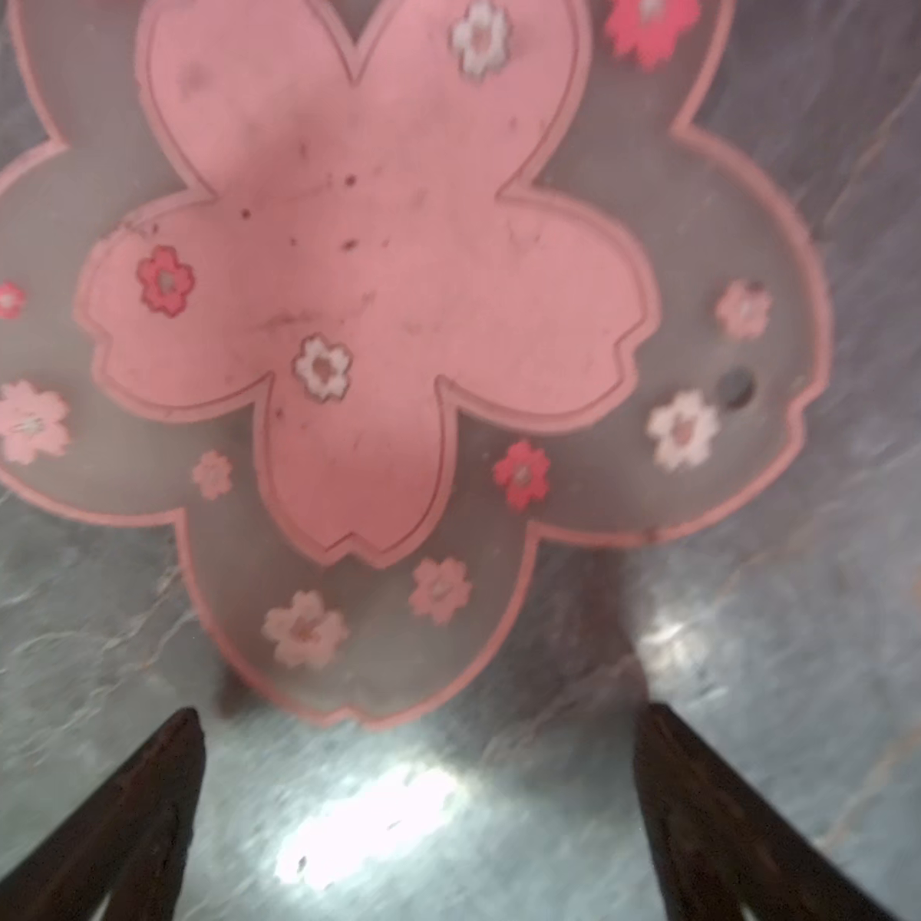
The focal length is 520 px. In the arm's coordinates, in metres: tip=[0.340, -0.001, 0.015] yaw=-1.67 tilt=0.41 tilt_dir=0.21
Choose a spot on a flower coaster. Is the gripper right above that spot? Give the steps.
Flower coaster: at (369, 278)
Where the gripper would land: (409, 724)
Offset right in the picture ≈ -0.007 m
Offset up in the picture ≈ 0.079 m
Picture right, in the arm's axes = (cos(yaw), sin(yaw)) = (cos(-1.67), sin(-1.67)) = (-0.099, -0.995)
Picture up, in the arm's axes = (-sin(yaw), cos(yaw)) = (0.995, -0.099)
Move = offset right · picture right + offset up · picture up = -0.007 · (-0.099, -0.995) + 0.079 · (0.995, -0.099) = (0.079, -0.001) m
New position = tip + move = (0.340, -0.001) + (0.079, -0.001) = (0.419, -0.002) m
Distance to move = √(0.079² + (-0.001)²) = 0.079 m
Lined up (within 0.02 m)? 0.079 ≥ 0.02, so no
